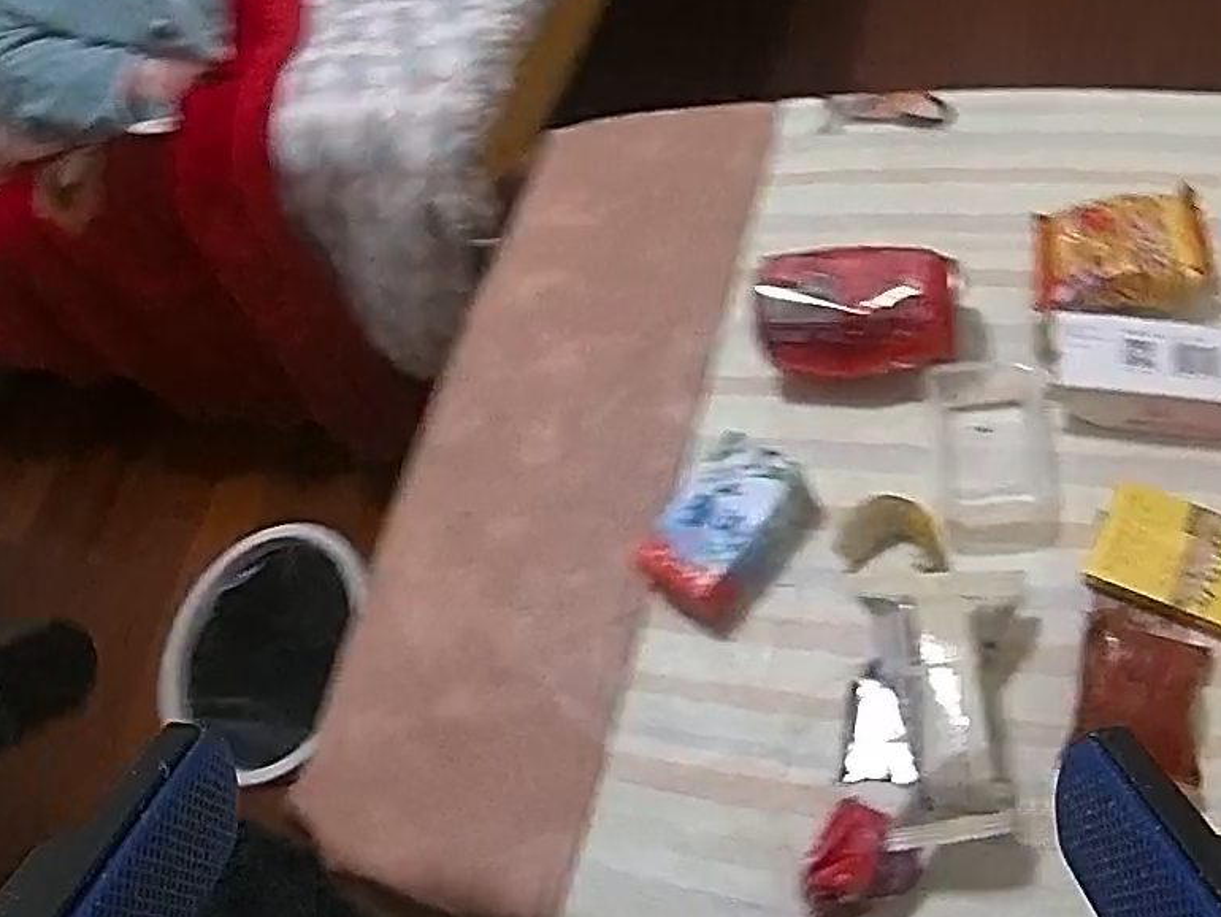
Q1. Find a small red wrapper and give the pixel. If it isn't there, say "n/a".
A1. (860, 867)

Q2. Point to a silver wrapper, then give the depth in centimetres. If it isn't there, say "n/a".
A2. (917, 698), 38.1cm

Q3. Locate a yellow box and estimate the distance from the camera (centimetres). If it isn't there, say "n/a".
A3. (1196, 565), 40.7cm

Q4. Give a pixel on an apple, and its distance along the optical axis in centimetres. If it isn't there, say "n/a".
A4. n/a

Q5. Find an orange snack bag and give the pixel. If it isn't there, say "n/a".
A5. (1118, 248)

